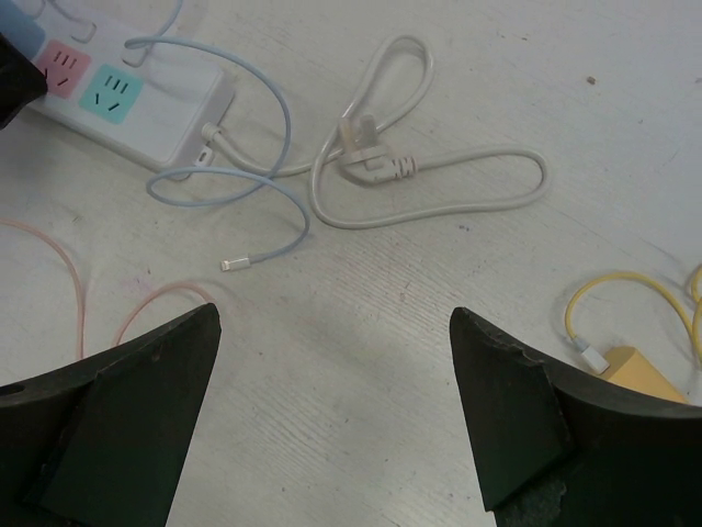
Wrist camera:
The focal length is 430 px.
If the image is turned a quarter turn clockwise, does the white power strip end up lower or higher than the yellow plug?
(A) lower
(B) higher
(B)
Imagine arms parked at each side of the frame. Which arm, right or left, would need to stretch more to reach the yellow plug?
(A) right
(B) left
(B)
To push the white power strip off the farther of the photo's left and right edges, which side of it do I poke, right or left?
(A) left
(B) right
(A)
